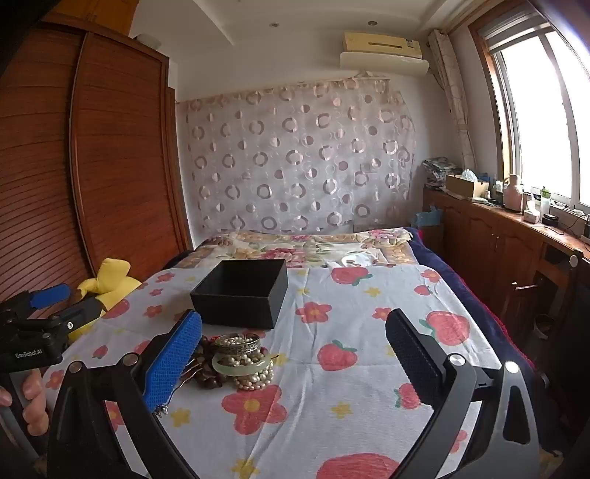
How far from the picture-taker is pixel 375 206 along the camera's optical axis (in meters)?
2.086

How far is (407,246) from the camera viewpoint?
1.168 metres

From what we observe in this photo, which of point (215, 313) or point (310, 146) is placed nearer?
point (215, 313)

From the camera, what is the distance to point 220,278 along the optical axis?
0.412 metres

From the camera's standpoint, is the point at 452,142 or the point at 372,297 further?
the point at 452,142

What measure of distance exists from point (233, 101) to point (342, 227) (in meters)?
1.685

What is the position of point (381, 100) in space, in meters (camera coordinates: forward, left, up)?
(1.711, -0.838, 1.415)

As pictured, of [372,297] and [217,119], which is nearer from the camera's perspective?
[372,297]

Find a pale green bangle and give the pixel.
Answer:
(242, 369)

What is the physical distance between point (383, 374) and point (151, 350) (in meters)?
0.239

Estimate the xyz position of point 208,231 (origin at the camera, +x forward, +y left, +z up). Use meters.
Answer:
(2.358, 0.937, 0.191)

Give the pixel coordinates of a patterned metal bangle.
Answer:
(238, 342)

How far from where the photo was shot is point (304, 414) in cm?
18.2

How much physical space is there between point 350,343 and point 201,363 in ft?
0.643

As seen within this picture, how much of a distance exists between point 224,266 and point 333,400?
31.4cm

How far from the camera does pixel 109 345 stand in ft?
0.865

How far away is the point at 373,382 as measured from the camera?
0.208 m

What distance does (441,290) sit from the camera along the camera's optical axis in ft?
1.139

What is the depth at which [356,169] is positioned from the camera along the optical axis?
78.70 inches
